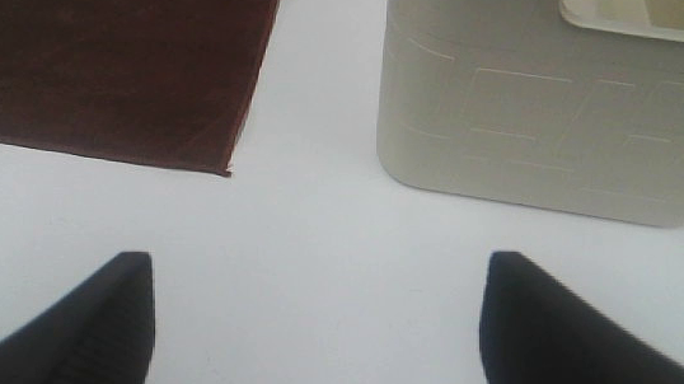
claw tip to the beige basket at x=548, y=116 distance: 25 centimetres
